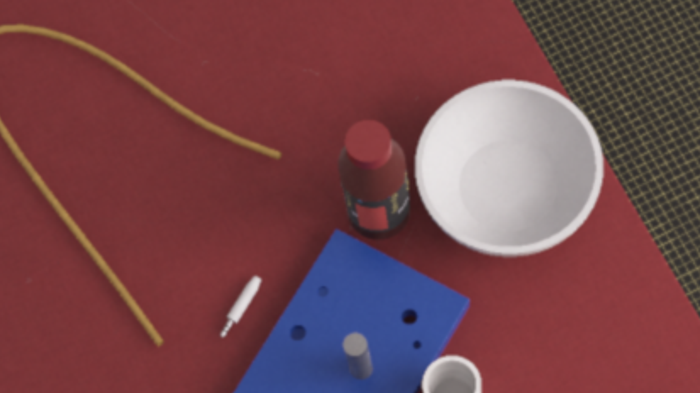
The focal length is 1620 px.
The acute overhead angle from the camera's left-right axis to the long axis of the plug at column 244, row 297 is 60°.
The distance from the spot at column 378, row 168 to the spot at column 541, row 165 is 16cm.
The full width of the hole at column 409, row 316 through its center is 1cm.
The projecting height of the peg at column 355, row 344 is 6cm.
